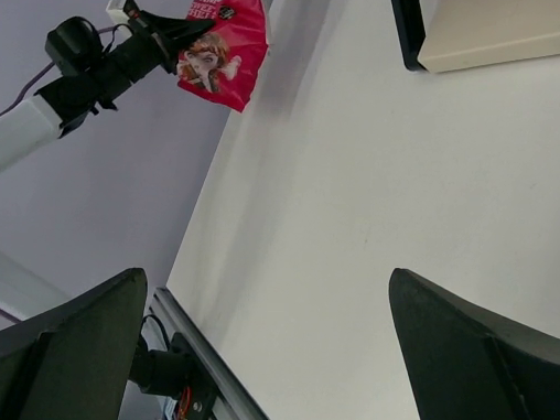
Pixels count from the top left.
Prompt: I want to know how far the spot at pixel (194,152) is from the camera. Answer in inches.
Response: 35.9 in

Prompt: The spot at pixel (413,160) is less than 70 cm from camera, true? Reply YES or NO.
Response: YES

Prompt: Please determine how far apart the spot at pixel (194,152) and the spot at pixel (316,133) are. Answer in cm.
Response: 41.2 cm

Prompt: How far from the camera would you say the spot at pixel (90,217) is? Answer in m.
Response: 0.833 m

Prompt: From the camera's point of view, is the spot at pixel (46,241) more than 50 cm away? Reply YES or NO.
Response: YES

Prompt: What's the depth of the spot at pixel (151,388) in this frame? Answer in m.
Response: 0.596 m

